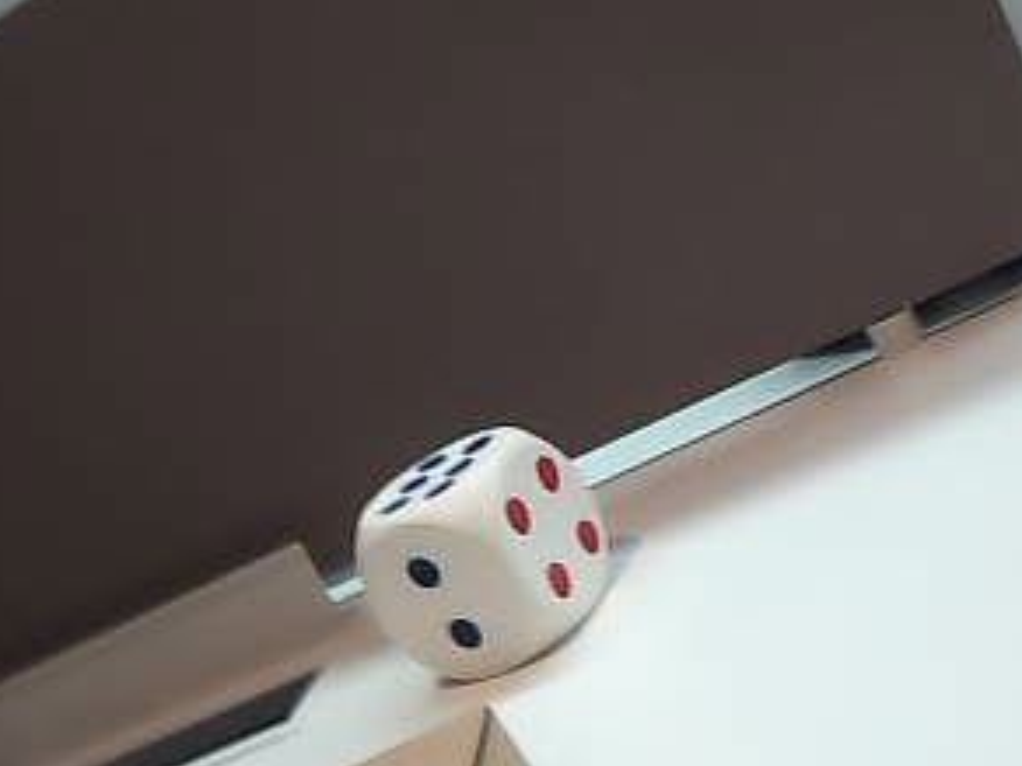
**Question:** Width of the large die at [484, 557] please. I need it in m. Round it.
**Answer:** 0.11 m

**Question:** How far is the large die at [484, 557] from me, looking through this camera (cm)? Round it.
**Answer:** 65 cm

